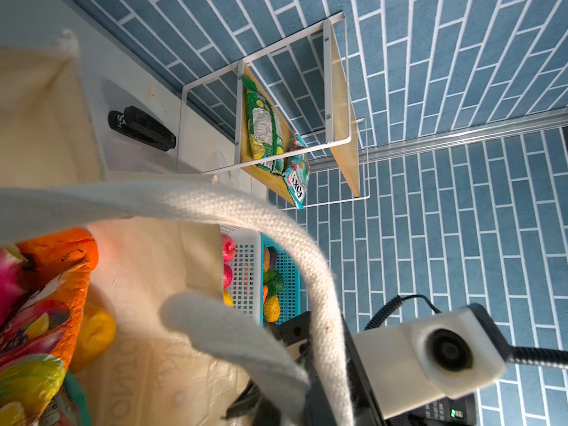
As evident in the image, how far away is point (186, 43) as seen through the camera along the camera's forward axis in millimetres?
467

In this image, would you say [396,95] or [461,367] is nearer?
[461,367]

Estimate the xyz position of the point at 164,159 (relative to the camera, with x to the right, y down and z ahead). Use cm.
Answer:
(-23.9, -9.7, 49.5)

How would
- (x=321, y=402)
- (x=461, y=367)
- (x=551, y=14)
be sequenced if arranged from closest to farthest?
1. (x=321, y=402)
2. (x=461, y=367)
3. (x=551, y=14)

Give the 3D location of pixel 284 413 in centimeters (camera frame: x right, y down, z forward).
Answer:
(0.0, 5.6, 6.7)

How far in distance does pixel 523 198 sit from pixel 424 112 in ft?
1.091

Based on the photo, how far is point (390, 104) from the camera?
605mm

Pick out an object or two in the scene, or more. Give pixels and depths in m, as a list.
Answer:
- orange-pink snack packet (43,324): 0.187 m

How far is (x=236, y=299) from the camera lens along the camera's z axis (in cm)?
54.6

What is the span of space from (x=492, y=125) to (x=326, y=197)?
0.491 metres

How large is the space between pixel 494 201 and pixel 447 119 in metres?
0.241

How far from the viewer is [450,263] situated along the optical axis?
0.636 meters

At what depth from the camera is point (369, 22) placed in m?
0.422

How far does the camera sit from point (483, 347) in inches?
4.07

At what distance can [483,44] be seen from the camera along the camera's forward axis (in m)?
0.450

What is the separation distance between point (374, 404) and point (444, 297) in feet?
2.094

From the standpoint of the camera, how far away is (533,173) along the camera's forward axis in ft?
1.998

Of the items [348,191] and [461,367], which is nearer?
[461,367]
